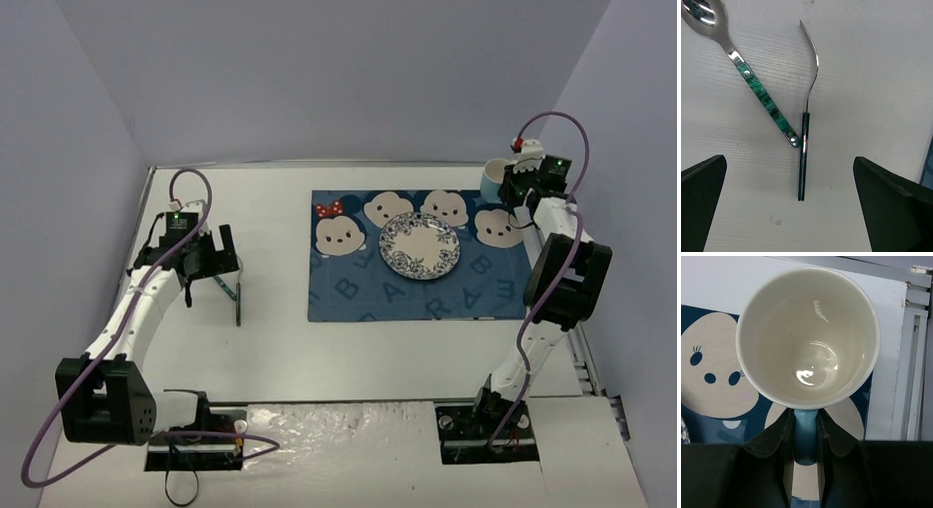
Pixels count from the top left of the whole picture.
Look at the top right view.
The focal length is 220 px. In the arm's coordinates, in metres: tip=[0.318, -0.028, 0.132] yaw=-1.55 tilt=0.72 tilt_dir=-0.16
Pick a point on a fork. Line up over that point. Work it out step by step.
Fork: at (805, 138)
Where the gripper would land: (778, 133)
Error right in the picture ≈ 0.032 m
Error up in the picture ≈ -0.006 m
Picture right, in the arm's axes = (cos(yaw), sin(yaw)) = (cos(-1.55), sin(-1.55)) = (0.021, -1.000)
Picture up, in the arm's axes = (-sin(yaw), cos(yaw)) = (1.000, 0.021)
Move = error right × picture right + error up × picture up = 0.032 × (0.021, -1.000) + (-0.006) × (1.000, 0.021) = (-0.005, -0.032) m
New position = tip + move = (0.318, -0.028) + (-0.005, -0.032) = (0.313, -0.060) m
Distance to move = √((-0.005)² + (-0.032)²) = 0.032 m
Lined up to begin with (within 0.02 m)? 0.032 ≥ 0.02, so no
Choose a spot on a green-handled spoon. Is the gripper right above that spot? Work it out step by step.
Green-handled spoon: at (761, 94)
Where the gripper would land: (778, 133)
Error right in the picture ≈ -0.019 m
Error up in the picture ≈ 0.046 m
Picture right, in the arm's axes = (cos(yaw), sin(yaw)) = (cos(-1.55), sin(-1.55)) = (0.021, -1.000)
Picture up, in the arm's axes = (-sin(yaw), cos(yaw)) = (1.000, 0.021)
Move = error right × picture right + error up × picture up = -0.019 × (0.021, -1.000) + 0.046 × (1.000, 0.021) = (0.046, 0.020) m
New position = tip + move = (0.318, -0.028) + (0.046, 0.020) = (0.364, -0.008) m
Distance to move = √(0.046² + 0.020²) = 0.050 m
Lined up (within 0.02 m)? 0.050 ≥ 0.02, so no
